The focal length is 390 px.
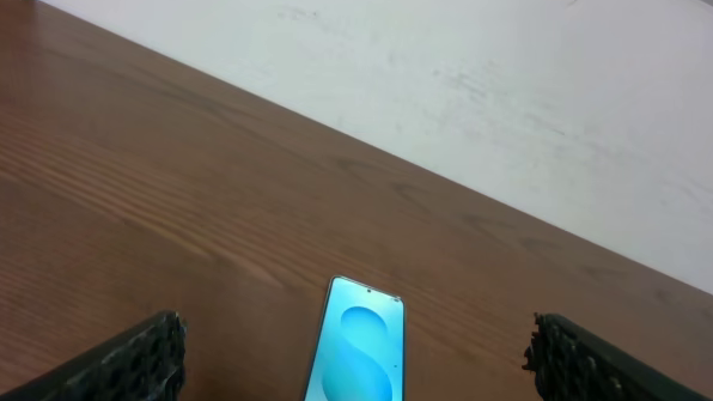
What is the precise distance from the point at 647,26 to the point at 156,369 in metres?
0.66

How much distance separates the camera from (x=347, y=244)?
39.7 centimetres

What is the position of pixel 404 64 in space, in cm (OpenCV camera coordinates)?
(7.0, -19.7, 56.0)

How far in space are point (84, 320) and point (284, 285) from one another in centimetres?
13.7

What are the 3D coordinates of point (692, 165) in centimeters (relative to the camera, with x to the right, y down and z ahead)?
(51.9, -5.4, 59.4)

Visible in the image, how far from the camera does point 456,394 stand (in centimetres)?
30.1

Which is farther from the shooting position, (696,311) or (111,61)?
(696,311)

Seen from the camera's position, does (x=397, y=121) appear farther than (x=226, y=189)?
Yes

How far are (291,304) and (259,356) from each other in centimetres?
5.3

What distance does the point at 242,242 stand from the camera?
34.2 centimetres

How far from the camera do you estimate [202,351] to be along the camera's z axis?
25.0 cm

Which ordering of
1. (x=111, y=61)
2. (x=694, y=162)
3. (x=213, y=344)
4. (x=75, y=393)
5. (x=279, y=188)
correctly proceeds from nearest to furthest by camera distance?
(x=75, y=393)
(x=213, y=344)
(x=279, y=188)
(x=111, y=61)
(x=694, y=162)

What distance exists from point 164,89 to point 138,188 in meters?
0.22

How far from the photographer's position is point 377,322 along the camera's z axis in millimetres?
318

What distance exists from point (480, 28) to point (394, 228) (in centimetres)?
30.4

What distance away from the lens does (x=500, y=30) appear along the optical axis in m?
0.53

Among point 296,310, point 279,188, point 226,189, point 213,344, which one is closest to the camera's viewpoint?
point 213,344

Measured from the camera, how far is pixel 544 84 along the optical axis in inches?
21.84

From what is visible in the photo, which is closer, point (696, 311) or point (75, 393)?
point (75, 393)

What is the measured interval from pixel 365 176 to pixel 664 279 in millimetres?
562

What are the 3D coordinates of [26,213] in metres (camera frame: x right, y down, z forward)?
(-0.239, 0.010, 0.279)

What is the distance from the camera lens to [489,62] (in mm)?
548

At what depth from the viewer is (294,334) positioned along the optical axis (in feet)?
0.94
